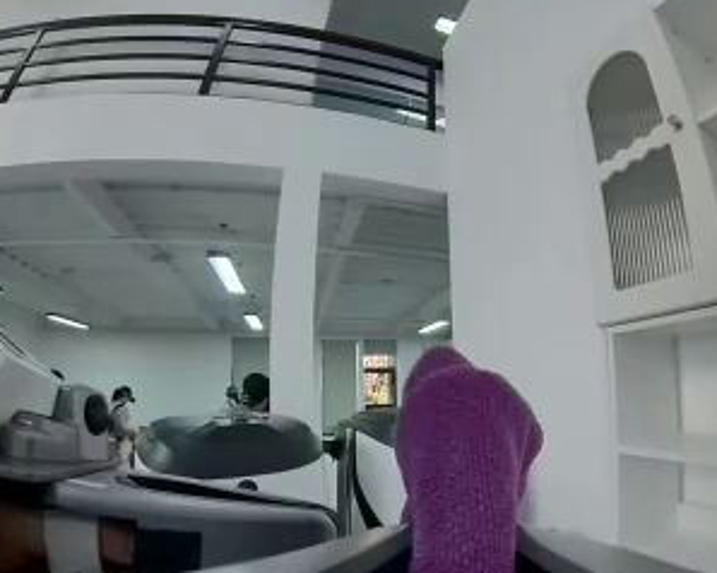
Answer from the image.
Question: Is pixel 439,123 nearer the camera than pixel 239,290 is? True or false?
Answer: True

Question: the camera and pixel 220,114 less than 3 m apart? True or false?
Answer: True

Question: Okay, pixel 395,266 versus pixel 506,39: which one's closer to the camera?
Answer: pixel 506,39

Question: From the camera, how far is pixel 448,420? In metres, please.
Answer: 0.09

Question: What depth would a depth sensor at the camera report for pixel 674,468? In metres, please.
Answer: 0.54

